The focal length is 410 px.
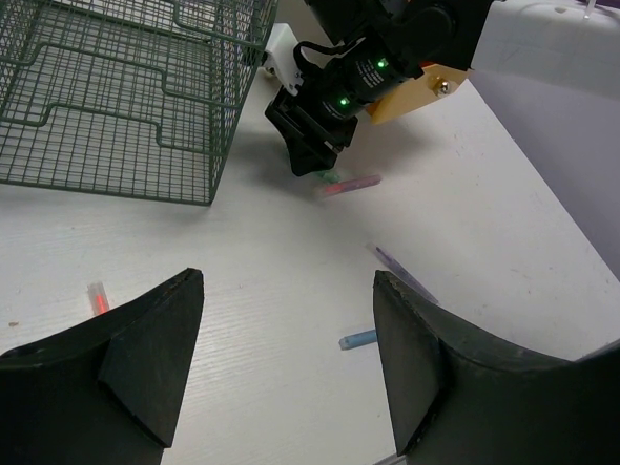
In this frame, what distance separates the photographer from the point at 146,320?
0.314ft

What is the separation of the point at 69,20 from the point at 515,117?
830 mm

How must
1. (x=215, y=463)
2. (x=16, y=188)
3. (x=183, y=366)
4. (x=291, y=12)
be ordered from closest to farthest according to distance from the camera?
(x=183, y=366), (x=215, y=463), (x=16, y=188), (x=291, y=12)

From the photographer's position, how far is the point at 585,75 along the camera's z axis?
308 mm

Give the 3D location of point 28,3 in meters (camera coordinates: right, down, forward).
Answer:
(-0.363, -0.296, 0.520)

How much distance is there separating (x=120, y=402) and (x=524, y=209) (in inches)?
29.74

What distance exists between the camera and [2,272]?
0.35 metres

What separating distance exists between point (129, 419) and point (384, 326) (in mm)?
75

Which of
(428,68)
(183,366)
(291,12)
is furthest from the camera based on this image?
(291,12)

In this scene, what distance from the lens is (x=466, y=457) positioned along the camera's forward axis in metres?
0.07

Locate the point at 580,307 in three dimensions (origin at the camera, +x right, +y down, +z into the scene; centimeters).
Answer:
(41.2, 11.4, 63.1)

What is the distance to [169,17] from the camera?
615mm

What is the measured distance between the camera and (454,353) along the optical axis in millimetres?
74

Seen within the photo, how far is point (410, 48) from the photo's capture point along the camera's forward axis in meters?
0.36

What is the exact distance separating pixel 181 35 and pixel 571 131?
0.72 metres

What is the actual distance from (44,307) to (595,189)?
879 mm

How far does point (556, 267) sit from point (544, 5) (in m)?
0.48

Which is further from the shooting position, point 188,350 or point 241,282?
point 241,282

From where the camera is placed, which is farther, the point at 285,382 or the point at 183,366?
the point at 285,382

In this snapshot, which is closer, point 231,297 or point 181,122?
point 231,297

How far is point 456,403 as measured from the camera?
0.231ft

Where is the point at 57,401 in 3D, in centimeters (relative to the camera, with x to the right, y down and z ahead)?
(-3.8, 2.6, 6.1)

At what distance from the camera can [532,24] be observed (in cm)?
30.4
